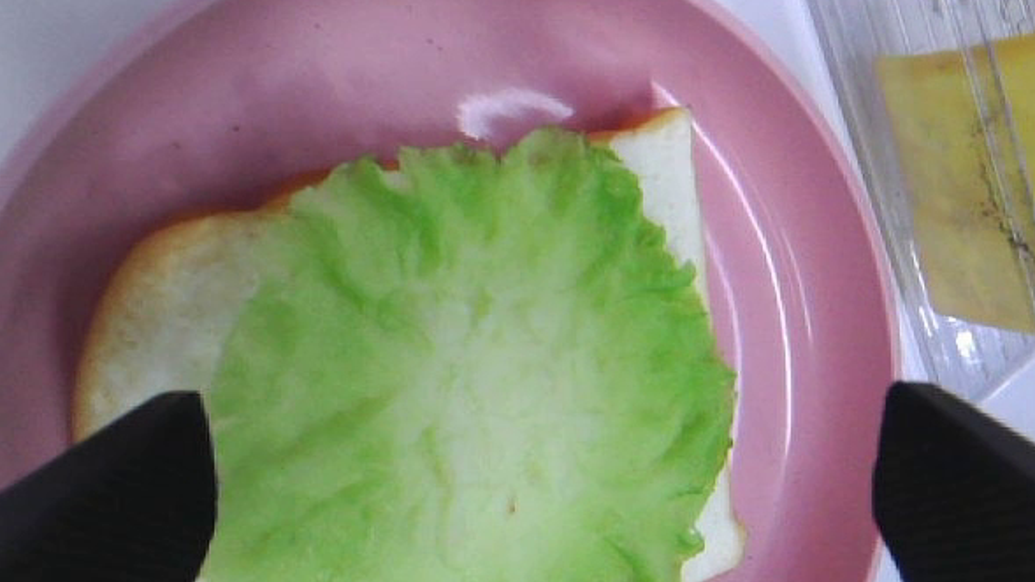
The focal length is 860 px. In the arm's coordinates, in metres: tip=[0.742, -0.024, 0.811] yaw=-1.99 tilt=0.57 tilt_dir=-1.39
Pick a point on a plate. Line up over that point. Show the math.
Plate: at (369, 39)
Going straight down, the gripper lands at: (423, 377)
Error right in the picture ≈ -0.005 m
Error up in the picture ≈ 0.063 m
Picture right, in the arm's axes = (cos(yaw), sin(yaw)) = (cos(-1.99), sin(-1.99)) = (-0.407, -0.913)
Picture up, in the arm's axes = (-sin(yaw), cos(yaw)) = (0.913, -0.407)
Move = error right · picture right + error up · picture up = -0.005 · (-0.407, -0.913) + 0.063 · (0.913, -0.407) = (0.060, -0.021) m
Target = tip + move = (0.742, -0.024) + (0.060, -0.021) = (0.802, -0.045) m
Length of the move = √(0.060² + (-0.021)²) = 0.064 m
Lined up already (within 0.02 m)? 0.064 ≥ 0.02, so no
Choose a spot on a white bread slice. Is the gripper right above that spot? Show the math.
White bread slice: at (167, 310)
Going straight down, the gripper lands at: (423, 377)
Error right in the picture ≈ -0.043 m
Error up in the picture ≈ 0.015 m
Picture right, in the arm's axes = (cos(yaw), sin(yaw)) = (cos(-1.99), sin(-1.99)) = (-0.407, -0.913)
Picture up, in the arm's axes = (-sin(yaw), cos(yaw)) = (0.913, -0.407)
Move = error right · picture right + error up · picture up = -0.043 · (-0.407, -0.913) + 0.015 · (0.913, -0.407) = (0.031, 0.033) m
Target = tip + move = (0.742, -0.024) + (0.031, 0.033) = (0.773, 0.009) m
Length of the move = √(0.031² + 0.033²) = 0.045 m
Lined up (within 0.02 m)? 0.045 ≥ 0.02, so no
